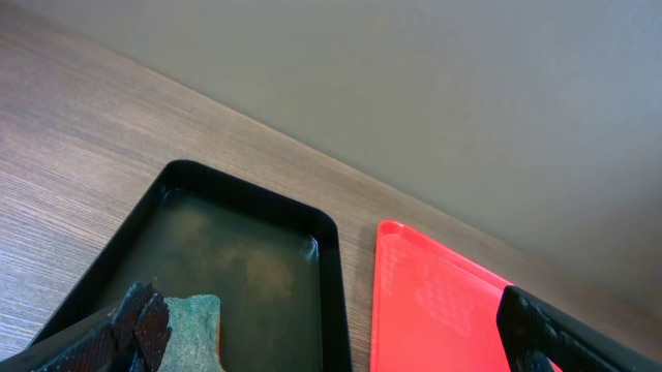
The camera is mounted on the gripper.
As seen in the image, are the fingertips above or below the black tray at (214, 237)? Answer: The fingertips appear below the black tray at (214, 237) in the image.
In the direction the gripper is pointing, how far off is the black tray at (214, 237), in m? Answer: The forward distance from the fingertips along the tool axis to the black tray at (214, 237) is 0.199 metres.
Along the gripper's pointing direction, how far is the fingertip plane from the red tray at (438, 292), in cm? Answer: Measured along the approach axis, the fingertips are short of the red tray at (438, 292) by 25.7 centimetres.
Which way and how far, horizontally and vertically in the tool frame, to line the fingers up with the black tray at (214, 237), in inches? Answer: Aligning the claw with the black tray at (214, 237) in the gripper's frame takes 4.5 inches to the left and 4.5 inches down.
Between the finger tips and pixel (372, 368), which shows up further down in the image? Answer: In the image, pixel (372, 368) appears further down.
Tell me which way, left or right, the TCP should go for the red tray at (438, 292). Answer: With the gripper as reference, the red tray at (438, 292) sits to the right.
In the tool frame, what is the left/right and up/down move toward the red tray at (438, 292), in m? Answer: To center the red tray at (438, 292) on the tool axis, the gripper moves 0.137 metres to the right and 0.241 metres down.
